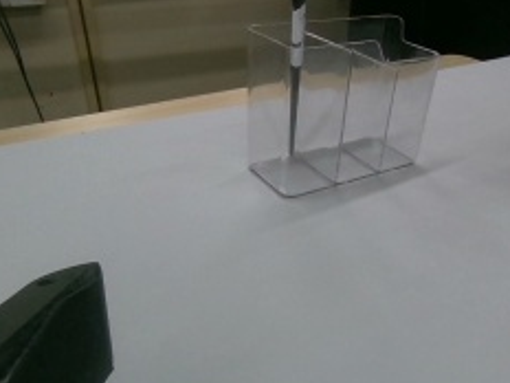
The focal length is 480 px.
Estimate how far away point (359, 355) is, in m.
0.221
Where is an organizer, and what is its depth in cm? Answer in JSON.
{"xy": [366, 71], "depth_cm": 30.4}
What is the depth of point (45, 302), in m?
0.071
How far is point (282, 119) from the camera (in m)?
0.301
